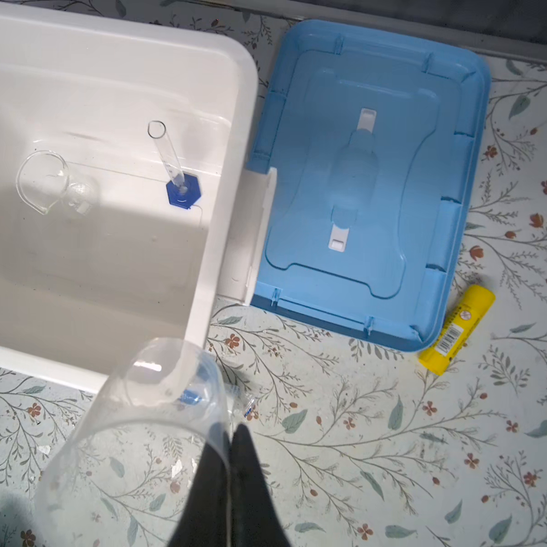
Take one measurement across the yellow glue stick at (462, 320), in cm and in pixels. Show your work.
Physical size ≈ 9.9 cm
Edge pixels: (428, 368), (486, 289)
Apparent size = √((486 - 428)² + (368 - 289)²) = 98 px
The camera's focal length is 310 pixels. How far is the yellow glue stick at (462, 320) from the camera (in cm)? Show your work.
Distance = focal length · physical size / apparent size = 310 · 9.9 / 98 = 31.3 cm
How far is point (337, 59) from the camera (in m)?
0.376
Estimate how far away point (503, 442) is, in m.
0.323
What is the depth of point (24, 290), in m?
0.385
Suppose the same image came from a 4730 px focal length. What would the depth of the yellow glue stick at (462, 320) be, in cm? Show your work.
Distance = focal length · physical size / apparent size = 4730 · 9.9 / 98 = 477.8 cm
